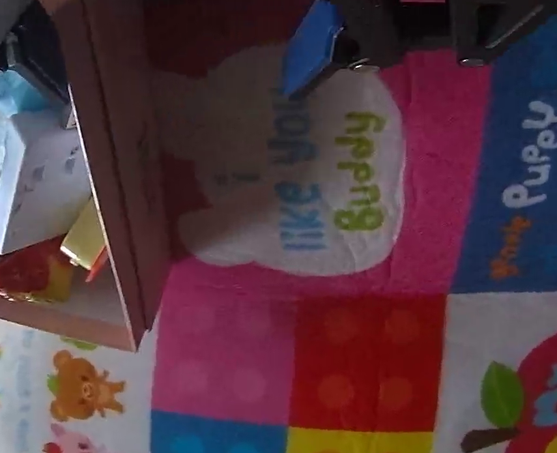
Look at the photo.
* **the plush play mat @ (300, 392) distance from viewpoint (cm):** 31.0
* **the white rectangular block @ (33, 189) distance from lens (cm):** 17.5
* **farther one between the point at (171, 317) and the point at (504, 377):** point at (171, 317)
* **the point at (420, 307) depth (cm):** 30.2
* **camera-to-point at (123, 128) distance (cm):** 16.7
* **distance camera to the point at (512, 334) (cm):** 28.8
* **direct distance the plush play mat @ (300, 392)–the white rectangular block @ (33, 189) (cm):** 21.4
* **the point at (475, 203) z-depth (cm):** 23.8
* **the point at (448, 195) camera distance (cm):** 23.6
